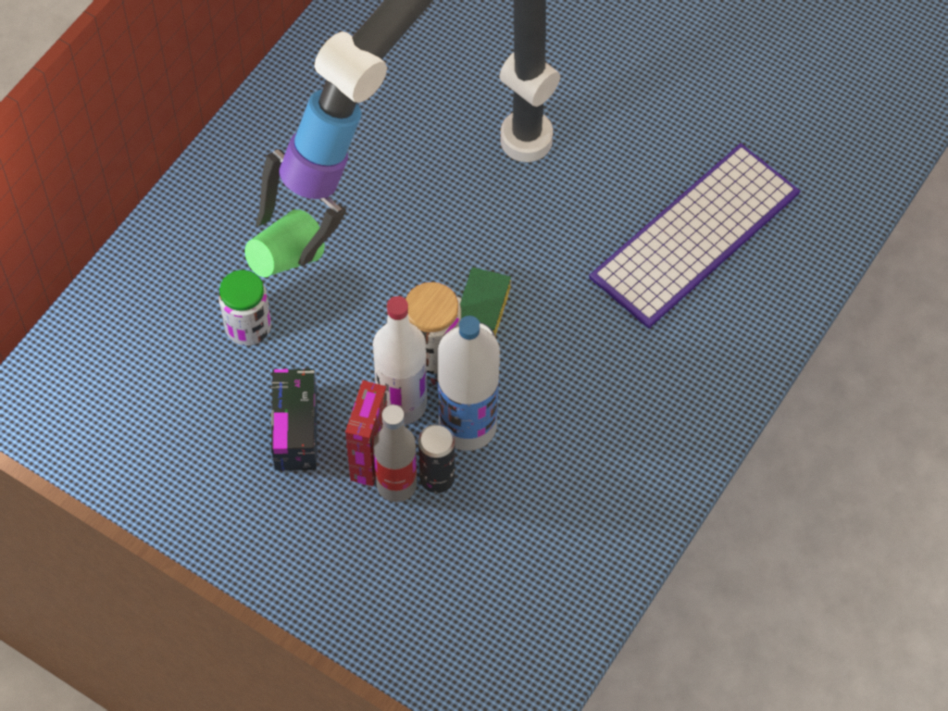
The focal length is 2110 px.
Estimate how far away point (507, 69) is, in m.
3.288
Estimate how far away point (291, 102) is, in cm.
349.8
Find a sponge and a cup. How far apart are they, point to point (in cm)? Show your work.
Sponge: pixel (485, 296), depth ≈ 328.4 cm
Cup: pixel (282, 243), depth ≈ 298.1 cm
Offset across the image ≈ 29.5 cm
Depth offset = 328.4 - 298.1 = 30.3 cm
Total distance = sqrt(offset across the image^2 + depth offset^2) = sqrt(29.5^2 + 30.3^2) = 42.3 cm
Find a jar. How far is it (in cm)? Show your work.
Location: (244, 307)
Edges: (222, 311), (267, 303)
Apparent size = sqrt((267 - 222)^2 + (311 - 303)^2) = 46 px
Real size ≈ 7.0 cm
Distance from the camera = focal length * real size / apparent size = 2110 * 7.0 / 46 = 321.1 cm
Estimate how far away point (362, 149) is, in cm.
345.5
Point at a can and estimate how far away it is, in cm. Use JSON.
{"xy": [436, 458], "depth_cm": 305.3}
